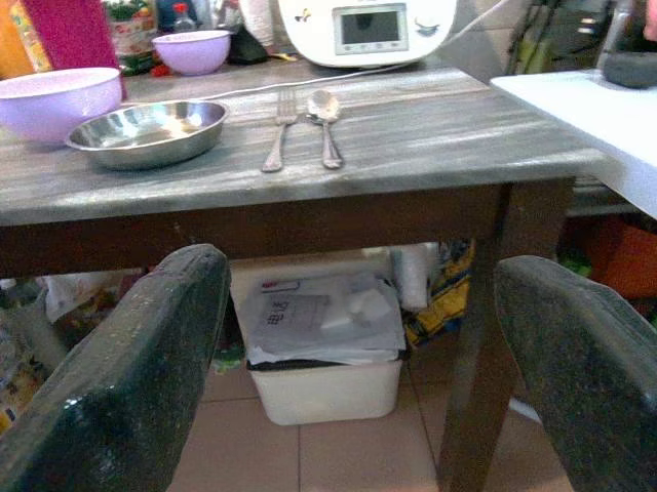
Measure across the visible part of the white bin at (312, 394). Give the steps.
True size ≈ 30.8 cm
Edges: (260, 399), (398, 388)
Size in pixels = √((398 - 260)² + (399 - 388)²) = 138 px
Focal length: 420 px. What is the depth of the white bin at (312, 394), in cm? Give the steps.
Distance from the camera = focal length × true size / size in pixels = 420 × 30.8 / 138 = 93.7 cm
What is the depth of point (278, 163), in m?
0.389
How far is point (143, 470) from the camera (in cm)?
6.2
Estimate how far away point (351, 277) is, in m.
0.955
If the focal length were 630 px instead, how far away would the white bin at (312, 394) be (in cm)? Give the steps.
Distance from the camera = focal length × true size / size in pixels = 630 × 30.8 / 138 = 140.6 cm
